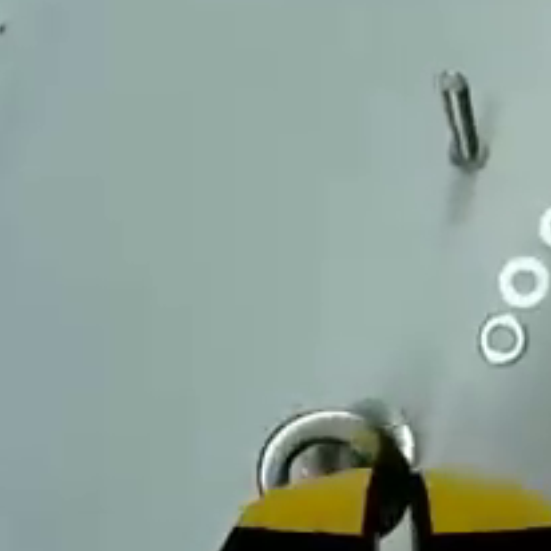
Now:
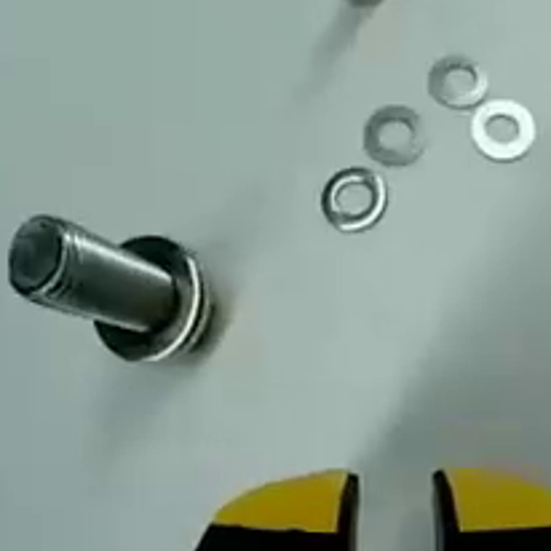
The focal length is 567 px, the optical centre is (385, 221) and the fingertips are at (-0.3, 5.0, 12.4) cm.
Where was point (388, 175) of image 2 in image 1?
[524, 315]
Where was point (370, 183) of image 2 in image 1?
[510, 323]
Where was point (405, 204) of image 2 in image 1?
[542, 335]
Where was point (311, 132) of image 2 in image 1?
[456, 291]
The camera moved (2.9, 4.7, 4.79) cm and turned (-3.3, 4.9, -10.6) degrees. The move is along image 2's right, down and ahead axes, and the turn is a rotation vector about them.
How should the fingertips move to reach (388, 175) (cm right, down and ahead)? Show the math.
In image 1: (524, 315)
Lens distortion: small
Without the rotation = (524, 315) rotated by (3.3, -4.9, 10.6) degrees = (457, 300)
Disparity in y = 300 - 175 = 125 px
Pixels from centre = 300 - 221 = 79 px
Depth = (focal length · move down - pixels from centre · move ahead) / disparity = (567 · 4.7 - 79 · 4.79) / 125 = (2664.9 - 378.41) / 125 = 2286.49 / 125 = 18.3 cm
Right of the camera = (x - centre x) · depth / focal length = (388 - 385) · 18.3 / 567 = 0.1 cm
Down from the camera = (y - centre y) · depth / focal length = (175 - 221) · 18.3 / 567 = -1.5 cm
From the fingertips = (right, down, depth) - fingertips = (0.1, -1.5, 18.3) - (-0.3, 5.0, 12.4) = (0.4, -6.5, 5.9) cm
Is that point where the fingertips would close? no
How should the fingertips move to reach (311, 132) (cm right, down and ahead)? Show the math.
In image 1: (456, 291)
Lens distortion: small
Without the rotation = (456, 291) rotated by (3.3, -4.9, 10.6) degrees = (396, 265)
Disparity in y = 265 - 132 = 133 px
Pixels from centre = 265 - 221 = 44 px
Depth = (focal length · move down - pixels from centre · move ahead) / disparity = (567 · 4.7 - 44 · 4.79) / 133 = (2664.9 - 210.76) / 133 = 2454.14 / 133 = 18.5 cm
Right of the camera = (x - centre x) · depth / focal length = (311 - 385) · 18.5 / 567 = -2.4 cm
Down from the camera = (y - centre y) · depth / focal length = (132 - 221) · 18.5 / 567 = -2.9 cm
From the fingertips = (right, down, depth) - fingertips = (-2.4, -2.9, 18.5) - (-0.3, 5.0, 12.4) = (-2.1, -7.9, 6.1) cm
Is that point where the fingertips would close? no
